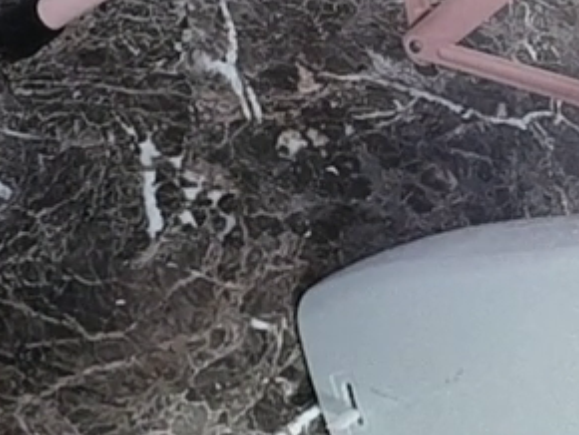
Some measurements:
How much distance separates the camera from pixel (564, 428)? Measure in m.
Roughly 0.190m.
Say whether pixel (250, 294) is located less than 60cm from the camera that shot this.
Yes.
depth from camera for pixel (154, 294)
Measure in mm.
Roughly 239mm.
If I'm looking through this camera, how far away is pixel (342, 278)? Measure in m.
Roughly 0.251m.
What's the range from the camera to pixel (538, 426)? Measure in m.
Roughly 0.196m.
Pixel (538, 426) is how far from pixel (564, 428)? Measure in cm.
Roughly 0.9cm.
